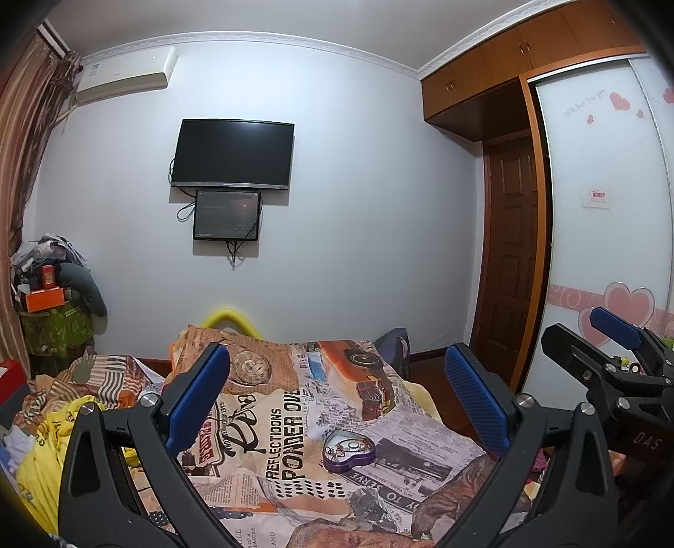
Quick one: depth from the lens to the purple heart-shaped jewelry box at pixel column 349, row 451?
It's about 0.4 metres away.

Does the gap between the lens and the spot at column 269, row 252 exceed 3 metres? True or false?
False.

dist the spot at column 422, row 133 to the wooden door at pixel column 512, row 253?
Around 1.2 metres, point to point.

